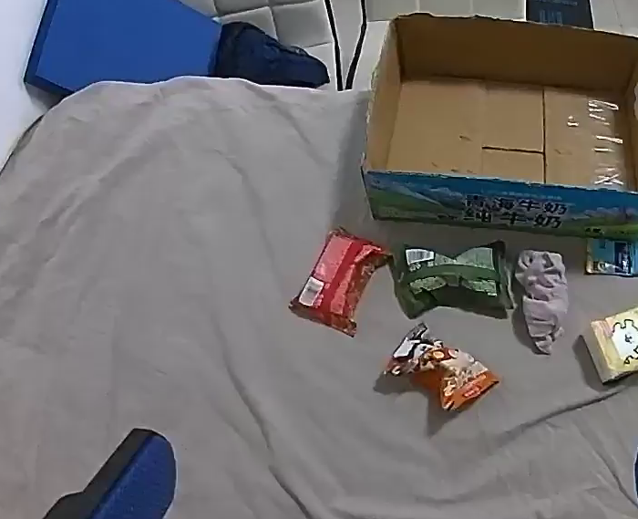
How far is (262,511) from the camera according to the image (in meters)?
0.488

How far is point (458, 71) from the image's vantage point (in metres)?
0.677

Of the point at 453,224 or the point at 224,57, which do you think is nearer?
the point at 453,224

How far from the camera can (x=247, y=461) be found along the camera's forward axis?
51.5 centimetres

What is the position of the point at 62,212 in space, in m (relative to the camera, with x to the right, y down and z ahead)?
(-0.348, -0.063, 0.700)

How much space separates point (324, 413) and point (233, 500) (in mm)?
124

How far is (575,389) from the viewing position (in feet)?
1.625

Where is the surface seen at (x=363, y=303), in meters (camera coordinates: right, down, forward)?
(0.045, 0.045, 0.578)

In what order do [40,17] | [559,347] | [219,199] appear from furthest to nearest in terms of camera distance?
1. [40,17]
2. [219,199]
3. [559,347]

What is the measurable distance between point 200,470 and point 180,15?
92.5 cm

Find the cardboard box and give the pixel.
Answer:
[515,212]

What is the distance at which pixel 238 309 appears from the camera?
596 mm

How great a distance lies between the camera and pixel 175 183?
0.695m

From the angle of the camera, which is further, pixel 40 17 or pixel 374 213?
pixel 40 17

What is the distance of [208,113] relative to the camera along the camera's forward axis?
0.749 metres

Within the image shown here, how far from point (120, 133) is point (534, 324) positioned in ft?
1.976

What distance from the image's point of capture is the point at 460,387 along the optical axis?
492 millimetres

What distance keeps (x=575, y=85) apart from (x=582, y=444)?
441 mm
